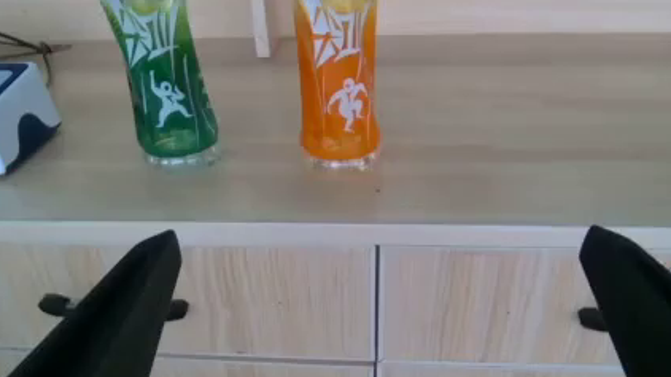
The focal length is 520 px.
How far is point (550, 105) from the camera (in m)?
0.533
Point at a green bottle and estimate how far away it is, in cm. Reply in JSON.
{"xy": [166, 77], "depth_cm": 39.8}
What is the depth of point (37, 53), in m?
0.779
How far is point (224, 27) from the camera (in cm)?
76.5
